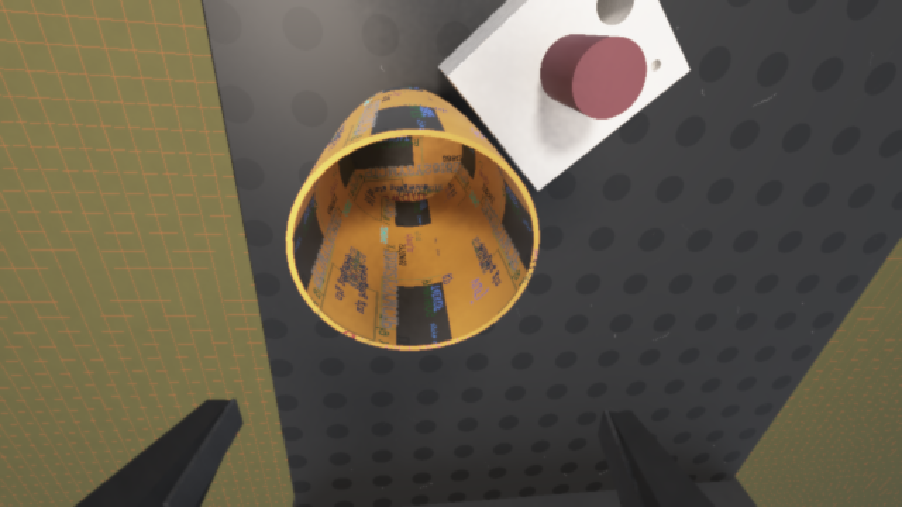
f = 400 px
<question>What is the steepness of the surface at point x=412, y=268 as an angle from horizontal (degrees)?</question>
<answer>88</answer>
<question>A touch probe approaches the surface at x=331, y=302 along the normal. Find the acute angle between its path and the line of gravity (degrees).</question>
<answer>90</answer>
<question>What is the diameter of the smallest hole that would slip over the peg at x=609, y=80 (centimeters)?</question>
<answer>4.4</answer>
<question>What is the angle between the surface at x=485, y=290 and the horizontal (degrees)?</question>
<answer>90</answer>
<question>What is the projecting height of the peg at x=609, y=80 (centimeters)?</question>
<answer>6.0</answer>
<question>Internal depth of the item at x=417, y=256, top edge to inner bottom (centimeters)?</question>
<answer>19.0</answer>
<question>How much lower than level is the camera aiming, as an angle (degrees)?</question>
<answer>60</answer>
